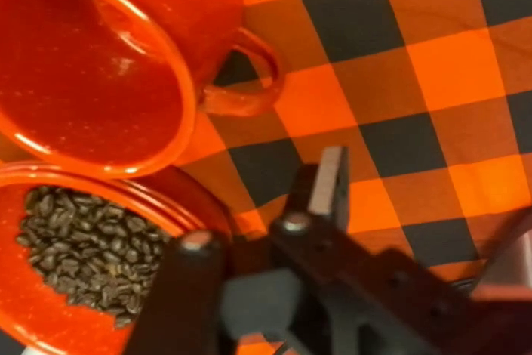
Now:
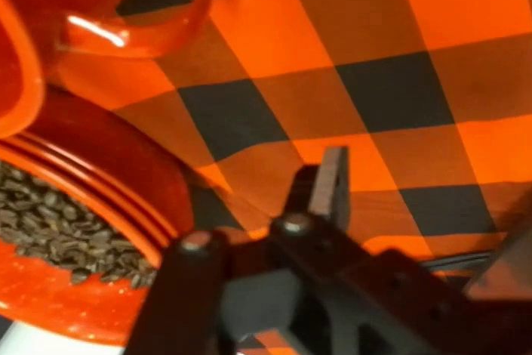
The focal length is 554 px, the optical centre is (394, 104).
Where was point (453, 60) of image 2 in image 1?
[446, 118]
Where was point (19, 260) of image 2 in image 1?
[68, 309]
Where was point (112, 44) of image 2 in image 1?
[230, 103]
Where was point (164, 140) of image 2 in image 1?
[215, 191]
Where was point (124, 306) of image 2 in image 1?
hidden
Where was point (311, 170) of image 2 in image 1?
on the gripper
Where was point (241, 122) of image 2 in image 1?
[278, 174]
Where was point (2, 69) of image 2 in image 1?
[130, 127]
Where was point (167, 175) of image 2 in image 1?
[217, 219]
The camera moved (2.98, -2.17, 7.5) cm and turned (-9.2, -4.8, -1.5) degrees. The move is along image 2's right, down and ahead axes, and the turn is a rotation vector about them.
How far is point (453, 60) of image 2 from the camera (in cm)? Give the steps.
Match in image 1: (446, 118)
Lens distortion: small
Corrected for the turn = (446, 118) rotated by (9.2, 4.8, 1.5) degrees = (495, 30)
Shift in x = 495 - 453 = 42 px
Pixels from centre = 495 - 394 = 101 px
Depth = (focal length * move right - pixels from centre * move ahead) / shift = (554 * 2.98 - 101 * 7.5) / 42 = (1650.92 - 757.5) / 42 = 893.42 / 42 = 21.3 cm
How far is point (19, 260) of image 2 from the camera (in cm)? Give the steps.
Match in image 1: (68, 309)
Lens distortion: small
Corrected for the turn = (68, 309) rotated by (9.2, 4.8, 1.5) degrees = (136, 199)
Shift in x = 136 - 19 = 117 px
Pixels from centre = 136 - 394 = -258 px
Depth = (focal length * move right - pixels from centre * move ahead) / shift = (554 * 2.98 - (-258) * 7.5) / 117 = (1650.92 - (-1935)) / 117 = 3585.92 / 117 = 30.6 cm
